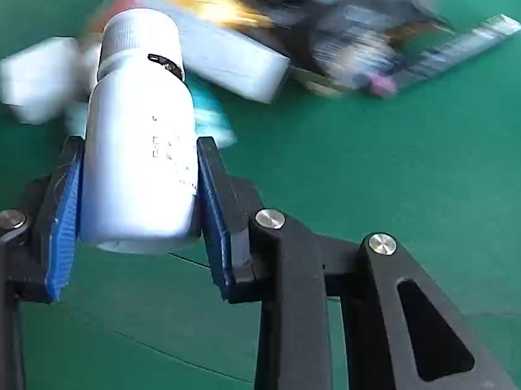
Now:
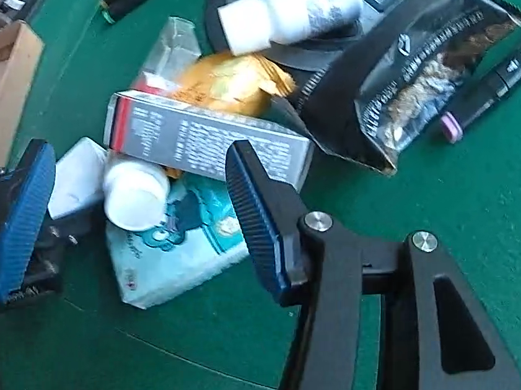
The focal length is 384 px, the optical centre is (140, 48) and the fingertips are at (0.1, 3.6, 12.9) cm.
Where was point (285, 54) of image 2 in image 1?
[250, 5]
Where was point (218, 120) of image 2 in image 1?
[203, 28]
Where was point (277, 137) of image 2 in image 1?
[258, 49]
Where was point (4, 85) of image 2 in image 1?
out of view
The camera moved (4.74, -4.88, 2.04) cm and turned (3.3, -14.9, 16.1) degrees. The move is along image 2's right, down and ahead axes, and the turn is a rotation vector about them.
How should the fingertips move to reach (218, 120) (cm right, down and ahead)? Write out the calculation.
Match in image 1: (203, 28)
Lens distortion: small
Corrected for the turn = (203, 28) rotated by (-3.3, 14.9, -16.1) degrees = (305, 17)
Parallax in y = 17 - 120 = -103 px
Pixels from centre = 17 - 48 = -31 px
Depth = (focal length × move down - pixels from centre × move ahead) / parallax = (384 × (-4.88) - (-31) × 2.04) / (-103) = (-1873.92 - (-63.24)) / (-103) = -1810.68 / (-103) = 17.6 cm
Right of the camera ≈ 3.7 cm
Down from the camera ≈ 3.4 cm
From the fingertips = (right, down, depth) - fingertips = (3.7, 3.4, 17.6) - (0.1, 3.6, 12.9) = (3.6, -0.2, 4.7) cm
Is that point where the fingertips would close? no
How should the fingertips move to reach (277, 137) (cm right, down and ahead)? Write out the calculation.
Match in image 1: (258, 49)
Lens distortion: large, but it has little effect on this depth
Corrected for the turn = (258, 49) rotated by (-3.3, 14.9, -16.1) degrees = (376, 20)
Parallax in y = 20 - 137 = -117 px
Pixels from centre = 20 - 48 = -28 px
Depth = (focal length × move down - pixels from centre × move ahead) / parallax = (384 × (-4.88) - (-28) × 2.04) / (-117) = (-1873.92 - (-57.12)) / (-117) = -1816.8 / (-117) = 15.5 cm
Right of the camera ≈ 5.9 cm
Down from the camera ≈ 3.9 cm
From the fingertips = (right, down, depth) - fingertips = (5.9, 3.9, 15.5) - (0.1, 3.6, 12.9) = (5.8, 0.3, 2.6) cm
Is that point where the fingertips would close? no
